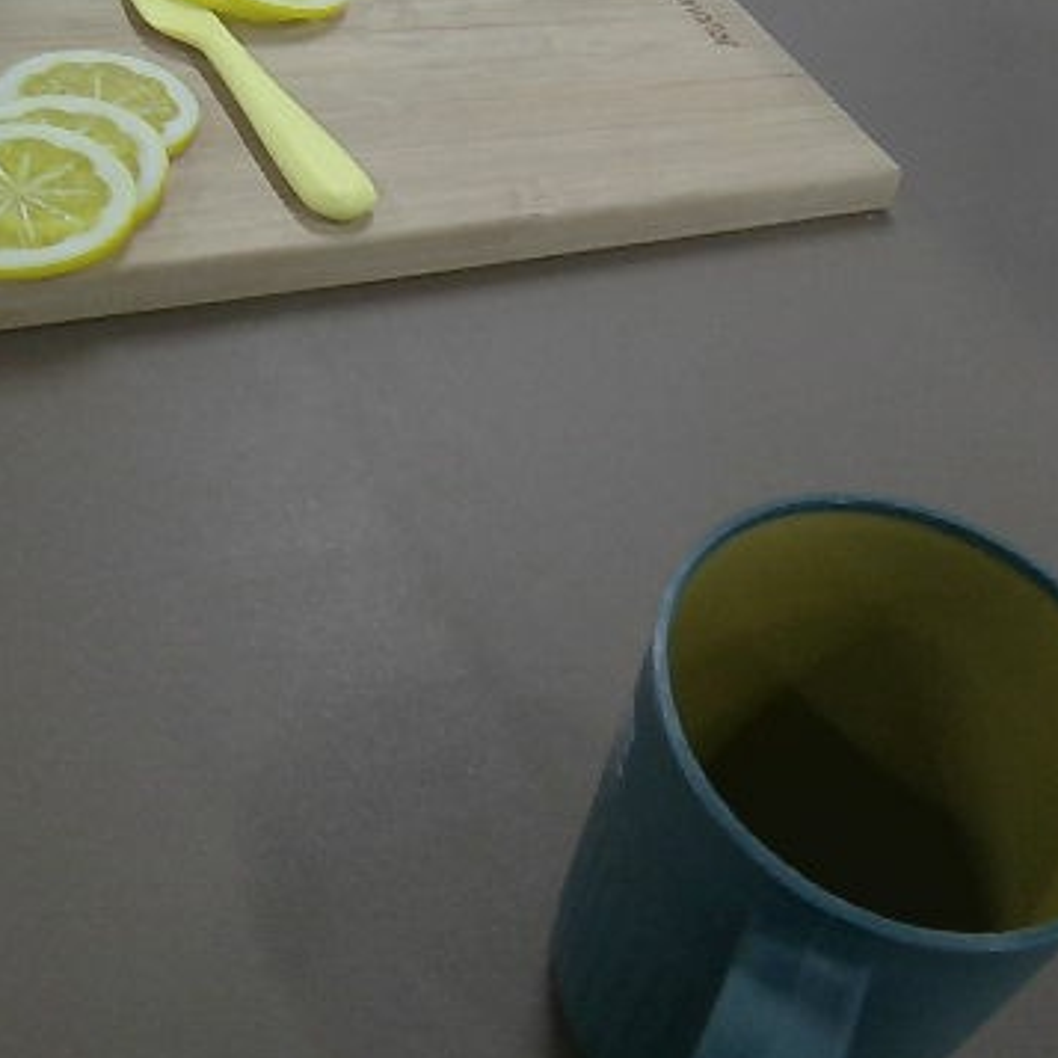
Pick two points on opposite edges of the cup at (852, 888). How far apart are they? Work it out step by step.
Physical size ≈ 7.1 cm
Endpoints: (643, 663), (978, 1023)
Size in pixels = √((978 − 643)² + (1023 − 663)²) = 492 px
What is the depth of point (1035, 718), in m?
0.241
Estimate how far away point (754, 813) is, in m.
0.282
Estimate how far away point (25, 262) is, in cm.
34.3
